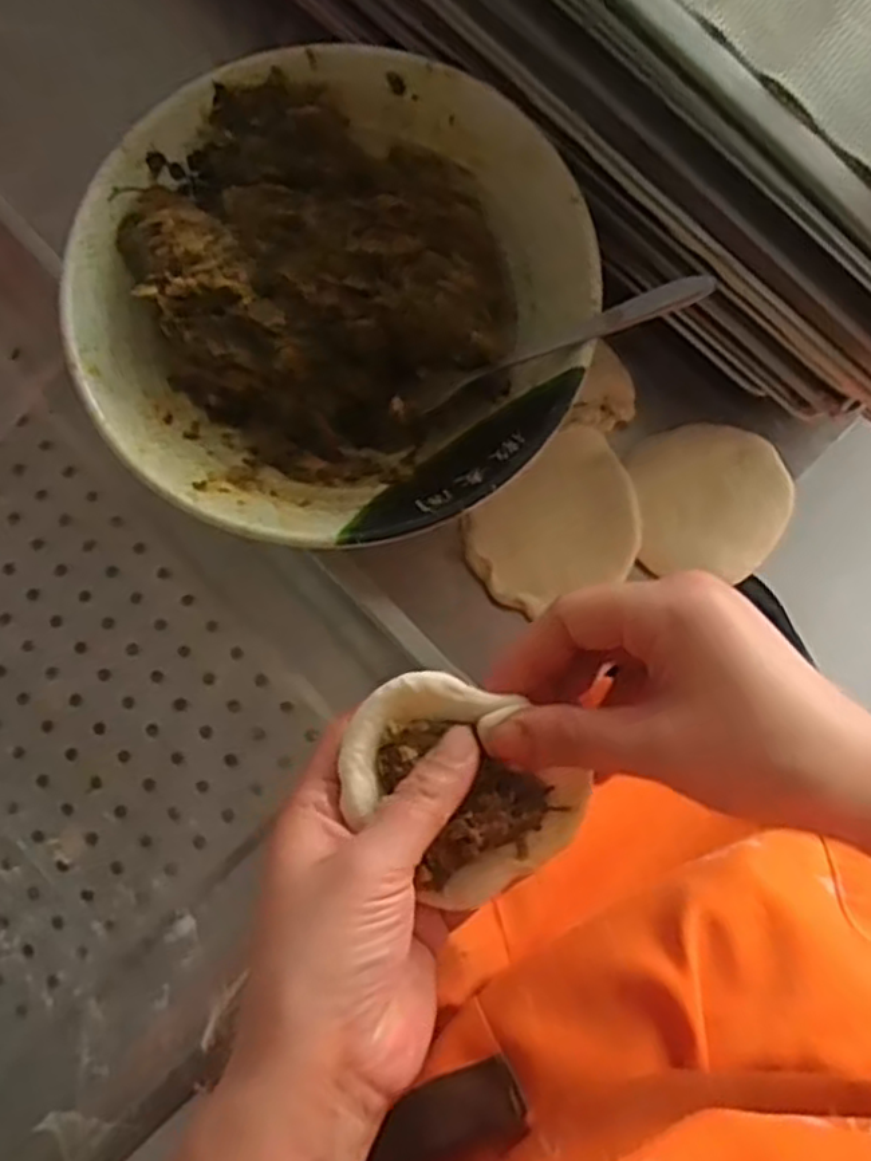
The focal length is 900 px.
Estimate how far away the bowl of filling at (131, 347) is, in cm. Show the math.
Opposite edges: (59, 293), (602, 293)
Actual size ≈ 24.5 cm
Size in pixels = 602 − 59 = 543 px
Distance = focal length × actual size ÷ size in pixels = 900 × 24.5 ÷ 543 = 40.6 cm
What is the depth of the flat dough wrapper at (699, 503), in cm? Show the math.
Opposite edges: (635, 496), (795, 496)
Actual size ≈ 7.6 cm
Size in pixels = 795 − 635 = 160 px
Distance = focal length × actual size ÷ size in pixels = 900 × 7.6 ÷ 160 = 42.8 cm
